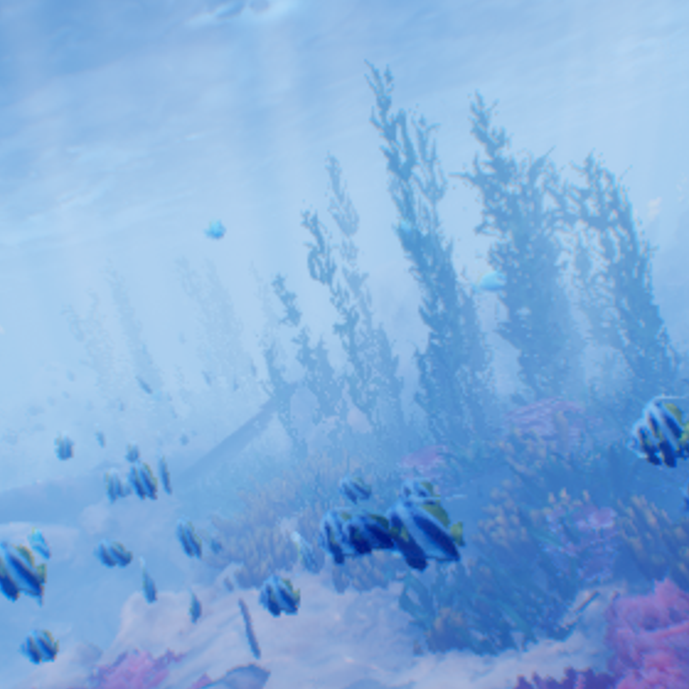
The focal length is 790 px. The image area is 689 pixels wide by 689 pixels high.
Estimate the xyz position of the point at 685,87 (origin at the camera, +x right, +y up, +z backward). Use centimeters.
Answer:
(2720, 2029, -6529)

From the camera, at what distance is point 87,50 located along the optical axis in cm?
2098

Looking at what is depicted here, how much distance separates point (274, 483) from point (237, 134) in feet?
68.3

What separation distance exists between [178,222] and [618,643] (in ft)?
171

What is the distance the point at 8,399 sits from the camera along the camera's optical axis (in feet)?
189

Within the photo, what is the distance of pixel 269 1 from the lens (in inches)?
844

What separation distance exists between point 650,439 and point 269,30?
20.2 metres

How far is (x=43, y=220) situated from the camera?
41.6 m

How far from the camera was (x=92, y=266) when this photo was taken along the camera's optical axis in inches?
2693

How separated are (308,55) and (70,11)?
10.3 metres

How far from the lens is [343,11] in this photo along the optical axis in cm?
2387

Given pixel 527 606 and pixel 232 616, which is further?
pixel 232 616

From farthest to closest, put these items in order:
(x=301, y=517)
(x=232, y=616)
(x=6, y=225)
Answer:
(x=6, y=225)
(x=301, y=517)
(x=232, y=616)

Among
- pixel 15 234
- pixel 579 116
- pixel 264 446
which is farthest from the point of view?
pixel 579 116

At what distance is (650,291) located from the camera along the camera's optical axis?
30091mm

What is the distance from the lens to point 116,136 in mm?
29928

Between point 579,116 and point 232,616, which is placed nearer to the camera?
point 232,616

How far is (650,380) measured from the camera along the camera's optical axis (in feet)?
50.7

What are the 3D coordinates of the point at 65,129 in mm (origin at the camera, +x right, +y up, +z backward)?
(-9509, 7208, -27115)

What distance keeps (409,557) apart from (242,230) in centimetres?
6924

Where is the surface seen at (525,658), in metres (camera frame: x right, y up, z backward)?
(2.28, -3.99, -9.75)

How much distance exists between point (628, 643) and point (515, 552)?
12.5 feet

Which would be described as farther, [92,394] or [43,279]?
[43,279]
